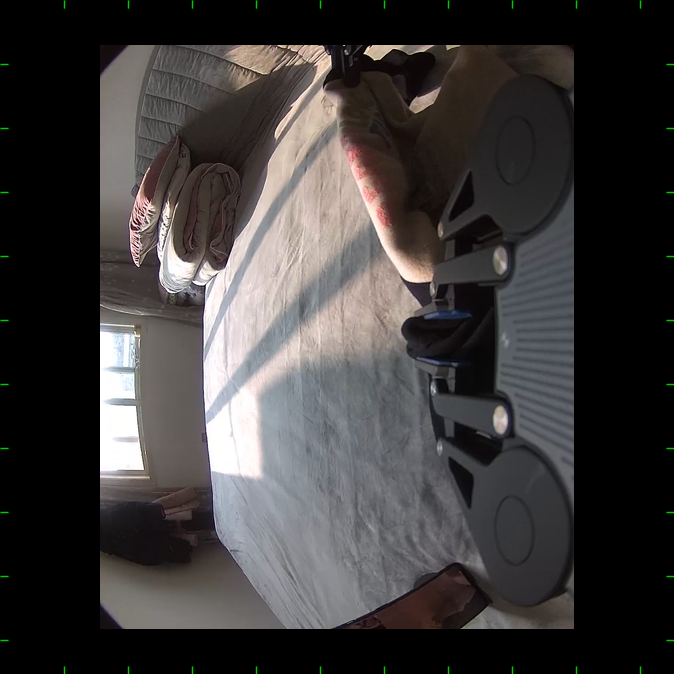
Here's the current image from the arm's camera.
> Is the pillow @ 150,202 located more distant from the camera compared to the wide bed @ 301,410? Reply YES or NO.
YES
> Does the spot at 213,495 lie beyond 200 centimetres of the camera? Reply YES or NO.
NO
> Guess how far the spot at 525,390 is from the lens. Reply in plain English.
Close to 5.1 centimetres.
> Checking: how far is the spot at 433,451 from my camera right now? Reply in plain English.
That's 24.1 centimetres.
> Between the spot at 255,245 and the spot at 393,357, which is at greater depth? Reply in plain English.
The spot at 255,245 is the farther one.
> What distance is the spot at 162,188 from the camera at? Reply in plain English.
The depth is 76.5 centimetres.
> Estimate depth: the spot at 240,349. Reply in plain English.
Its depth is about 73.0 centimetres.
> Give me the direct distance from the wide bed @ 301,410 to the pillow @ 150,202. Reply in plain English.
About 101.7 centimetres.
